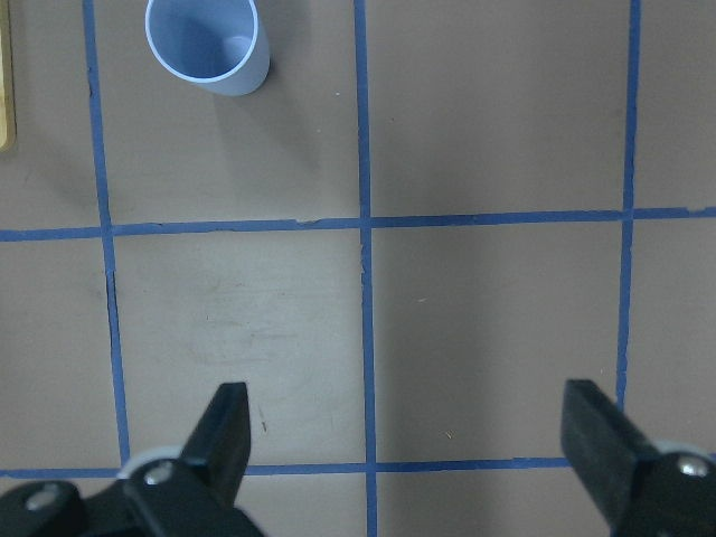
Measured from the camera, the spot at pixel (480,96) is 46.5 centimetres away.
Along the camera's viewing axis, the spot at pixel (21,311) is 49.3 centimetres out.
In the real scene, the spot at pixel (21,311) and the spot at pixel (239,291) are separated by 20.9 centimetres, point to point.
